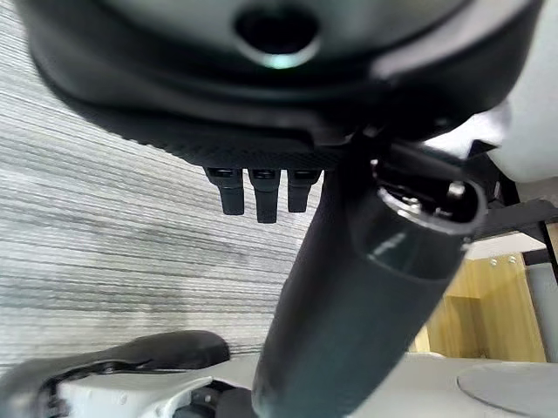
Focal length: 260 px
Relative to the camera, the spot at pixel (117, 62) sits at a depth of 0.046 metres.
The estimated depth of the spot at pixel (458, 129) from the camera is 0.061 metres.
The extra depth of the spot at pixel (411, 389) over the spot at pixel (326, 288) is 0.079 metres.
The distance between the lens and the spot at pixel (488, 305) is 0.476 metres.
The spot at pixel (538, 300) sits 0.435 metres from the camera.
